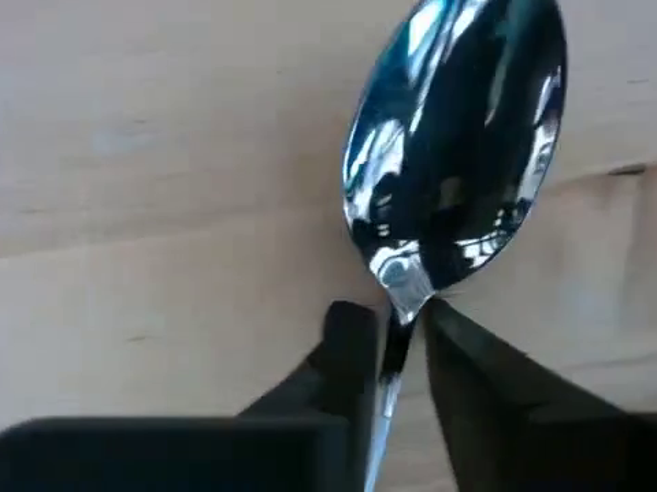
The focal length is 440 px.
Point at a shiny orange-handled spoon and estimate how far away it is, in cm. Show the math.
Position in the image: (453, 152)
Edge pixels: (344, 197), (492, 258)
Size in pixels = sqrt((492 - 344)^2 + (258 - 197)^2) = 160 px
Physical size ≈ 3.3 cm
Distance from the camera = focal length * physical size / size in pixels = 440 * 3.3 / 160 = 9.1 cm
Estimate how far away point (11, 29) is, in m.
0.091
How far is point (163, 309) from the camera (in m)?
0.104
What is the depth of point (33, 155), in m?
0.096
